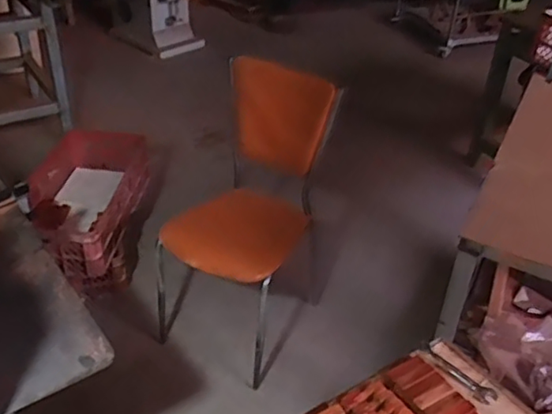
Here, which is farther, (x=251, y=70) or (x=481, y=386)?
(x=251, y=70)

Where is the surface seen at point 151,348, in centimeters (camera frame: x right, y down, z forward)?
(-39.1, 44.4, 185.9)

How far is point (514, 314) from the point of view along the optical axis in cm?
186.9

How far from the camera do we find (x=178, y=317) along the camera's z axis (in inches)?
82.33

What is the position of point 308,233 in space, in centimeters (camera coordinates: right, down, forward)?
(11.3, 9.2, 206.6)

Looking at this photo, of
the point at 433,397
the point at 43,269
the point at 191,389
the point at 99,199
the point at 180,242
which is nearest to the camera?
the point at 433,397

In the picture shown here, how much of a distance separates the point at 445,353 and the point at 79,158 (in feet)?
5.33

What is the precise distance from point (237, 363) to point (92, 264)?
60.3cm

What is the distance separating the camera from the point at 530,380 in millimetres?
1617

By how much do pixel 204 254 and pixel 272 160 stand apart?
0.44 meters

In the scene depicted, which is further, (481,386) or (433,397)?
(481,386)

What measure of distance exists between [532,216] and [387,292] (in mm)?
789

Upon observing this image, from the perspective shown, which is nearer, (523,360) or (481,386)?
(481,386)

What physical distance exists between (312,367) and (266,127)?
0.81 m

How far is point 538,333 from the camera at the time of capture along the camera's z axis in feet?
5.30

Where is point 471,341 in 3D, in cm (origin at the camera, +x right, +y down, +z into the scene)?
(56.8, 39.2, 171.3)

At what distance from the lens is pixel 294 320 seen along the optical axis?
202.3 centimetres

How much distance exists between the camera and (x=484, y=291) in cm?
193.5

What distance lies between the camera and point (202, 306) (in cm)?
207.3

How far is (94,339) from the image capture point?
1.10m

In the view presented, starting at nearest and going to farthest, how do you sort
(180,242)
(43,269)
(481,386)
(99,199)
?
(481,386), (43,269), (180,242), (99,199)

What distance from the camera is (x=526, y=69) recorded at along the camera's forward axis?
2575 mm

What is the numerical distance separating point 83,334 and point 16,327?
221mm
